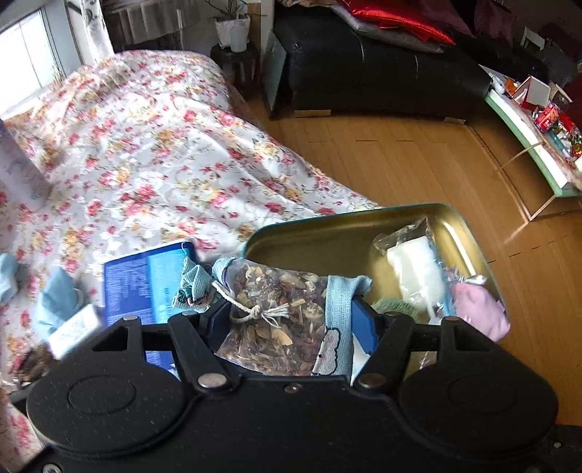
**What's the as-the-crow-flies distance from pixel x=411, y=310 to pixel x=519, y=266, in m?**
Approx. 0.932 m

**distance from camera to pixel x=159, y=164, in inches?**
Approx. 14.1 in

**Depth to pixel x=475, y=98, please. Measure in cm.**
Approx. 99.2 cm

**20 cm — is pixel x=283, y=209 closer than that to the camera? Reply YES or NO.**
NO

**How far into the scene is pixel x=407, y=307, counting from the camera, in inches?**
Approx. 9.5 in

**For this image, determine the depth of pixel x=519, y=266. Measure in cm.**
Approx. 77.6 cm

